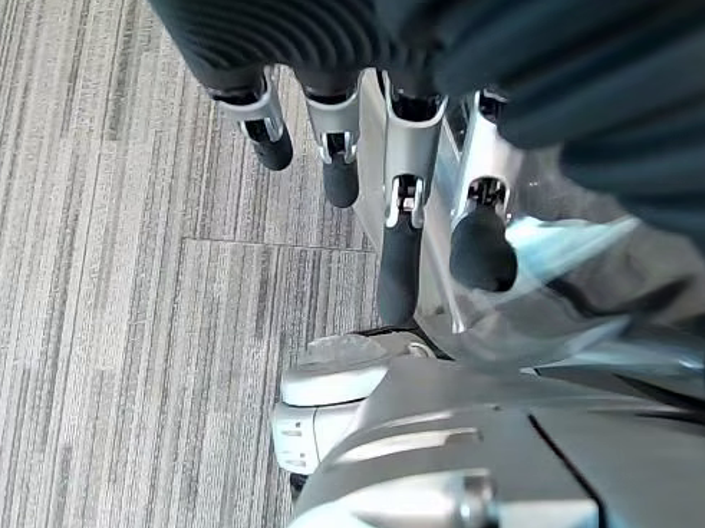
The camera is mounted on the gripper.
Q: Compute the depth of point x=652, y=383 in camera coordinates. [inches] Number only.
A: 7.3
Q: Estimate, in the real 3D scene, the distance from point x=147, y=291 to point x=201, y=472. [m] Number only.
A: 0.257
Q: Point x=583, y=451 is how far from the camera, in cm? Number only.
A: 7.2
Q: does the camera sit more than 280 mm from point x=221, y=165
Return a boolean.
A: True
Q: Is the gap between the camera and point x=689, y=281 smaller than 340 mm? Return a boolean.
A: True
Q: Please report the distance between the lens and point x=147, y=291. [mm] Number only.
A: 651
